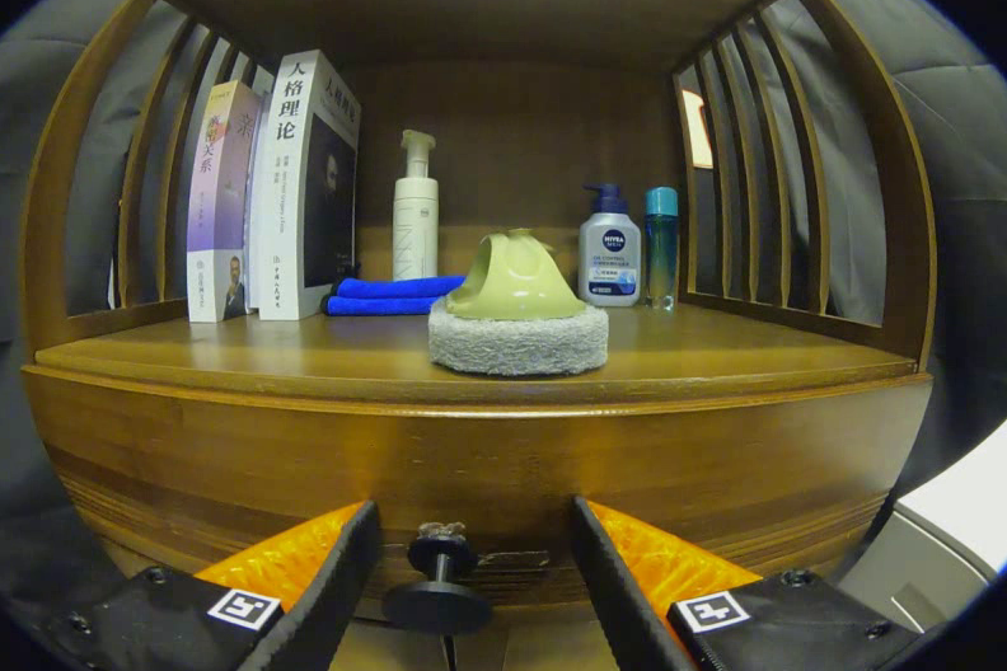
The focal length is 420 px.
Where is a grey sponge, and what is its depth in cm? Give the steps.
Pixel: (481, 347)
Endpoints: (430, 335), (607, 343)
Size in pixels = sqrt((607 - 430)^2 + (343 - 335)^2) = 177 px
True size: about 7.0 cm
Depth = focal length * true size / size in pixels = 420 * 7.0 / 177 = 16.6 cm
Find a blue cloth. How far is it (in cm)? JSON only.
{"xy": [435, 286], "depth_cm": 32.6}
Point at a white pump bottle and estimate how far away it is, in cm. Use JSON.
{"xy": [412, 188], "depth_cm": 36.1}
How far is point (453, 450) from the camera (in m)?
0.14
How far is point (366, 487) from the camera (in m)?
0.14
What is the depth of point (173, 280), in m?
0.29
